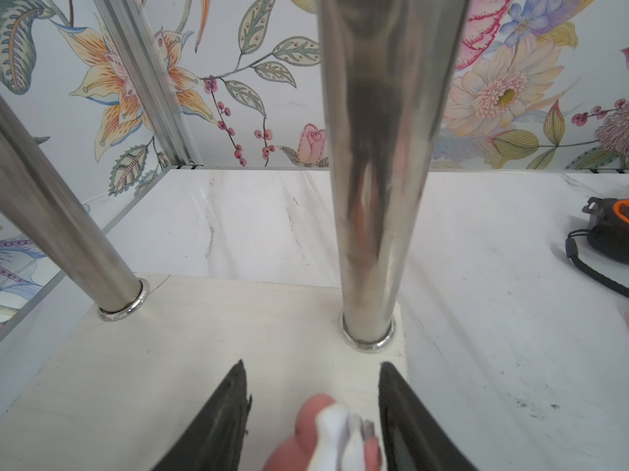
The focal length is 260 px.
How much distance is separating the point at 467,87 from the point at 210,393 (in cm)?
43.9

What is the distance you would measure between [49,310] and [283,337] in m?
0.27

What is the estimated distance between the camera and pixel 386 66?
5.9 cm

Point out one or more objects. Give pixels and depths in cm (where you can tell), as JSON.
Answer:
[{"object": "round pink-and-white toy", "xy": [323, 436]}, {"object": "chrome leg", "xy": [372, 204], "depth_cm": 8.5}]

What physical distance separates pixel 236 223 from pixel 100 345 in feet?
0.61

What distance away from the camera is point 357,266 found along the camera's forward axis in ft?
0.34

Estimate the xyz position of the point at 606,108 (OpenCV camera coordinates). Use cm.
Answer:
(39.3, -16.0, 35.4)

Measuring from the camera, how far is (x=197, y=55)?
392 millimetres

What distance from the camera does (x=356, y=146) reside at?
7.3cm

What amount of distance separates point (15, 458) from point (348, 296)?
165 mm

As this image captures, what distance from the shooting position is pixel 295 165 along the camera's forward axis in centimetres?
48.6

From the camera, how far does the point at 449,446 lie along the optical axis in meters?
0.06

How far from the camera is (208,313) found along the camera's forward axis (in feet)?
0.54

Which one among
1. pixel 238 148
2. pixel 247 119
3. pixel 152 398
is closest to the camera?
pixel 152 398

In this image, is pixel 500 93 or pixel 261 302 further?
pixel 500 93

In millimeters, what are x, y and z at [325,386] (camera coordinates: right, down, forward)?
(5, 68, 130)

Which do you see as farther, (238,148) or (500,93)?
(238,148)

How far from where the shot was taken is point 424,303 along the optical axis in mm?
229
